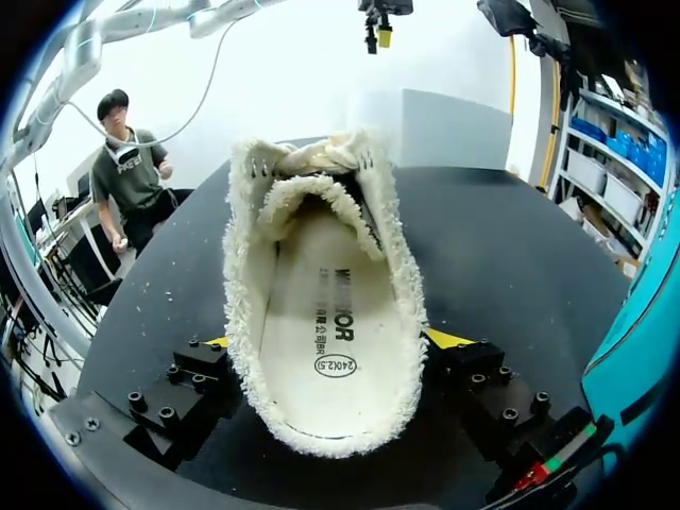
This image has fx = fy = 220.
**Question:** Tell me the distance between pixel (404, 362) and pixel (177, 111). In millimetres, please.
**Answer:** 1865

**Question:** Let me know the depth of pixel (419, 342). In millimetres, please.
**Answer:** 79

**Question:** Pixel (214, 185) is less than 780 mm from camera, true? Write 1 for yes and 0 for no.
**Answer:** 1

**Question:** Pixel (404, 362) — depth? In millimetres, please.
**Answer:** 76

